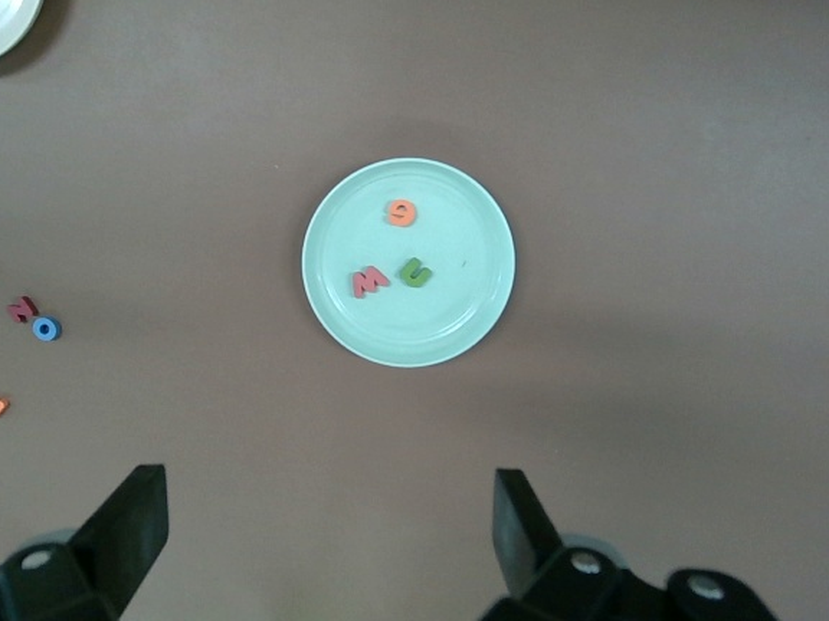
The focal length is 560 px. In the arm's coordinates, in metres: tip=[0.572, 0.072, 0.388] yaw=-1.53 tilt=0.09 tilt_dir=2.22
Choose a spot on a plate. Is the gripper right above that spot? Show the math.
Plate: at (408, 322)
Going straight down, the gripper lands at: (386, 273)
Offset right in the image: about 0.021 m
Offset up in the image: about -0.050 m
Image right, in the arm's axes = (cos(yaw), sin(yaw)) = (cos(-1.53), sin(-1.53)) = (0.041, -0.999)
Image up, in the arm's axes = (-sin(yaw), cos(yaw)) = (0.999, 0.041)
Move = offset right * image right + offset up * image up = 0.021 * (0.041, -0.999) + (-0.050) * (0.999, 0.041) = (-0.049, -0.023) m
New position = tip + move = (0.572, 0.072) + (-0.049, -0.023) = (0.523, 0.049) m
Distance to move = sqrt((-0.049)^2 + (-0.023)^2) = 0.054 m
Lined up (within 0.02 m)? 0.054 >= 0.02, so no
